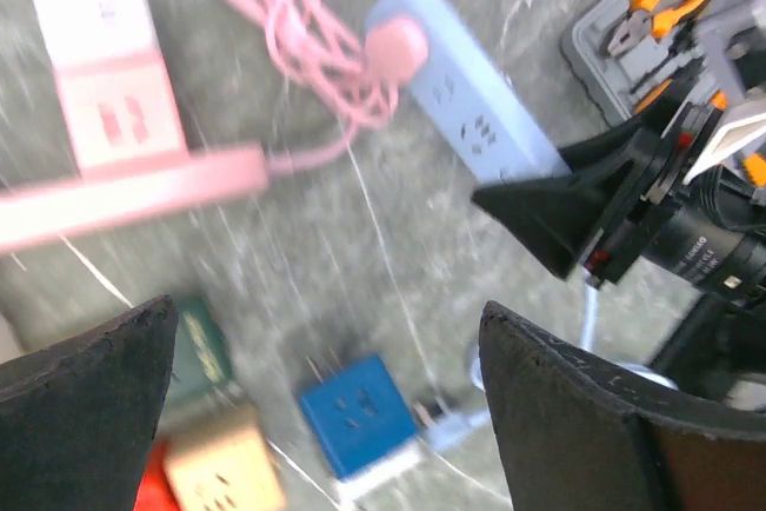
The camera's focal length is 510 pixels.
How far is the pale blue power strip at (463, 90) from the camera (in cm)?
29.9
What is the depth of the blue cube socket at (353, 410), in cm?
31.1
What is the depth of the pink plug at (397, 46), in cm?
29.4
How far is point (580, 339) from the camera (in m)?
0.44
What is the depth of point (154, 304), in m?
0.13
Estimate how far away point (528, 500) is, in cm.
10.7
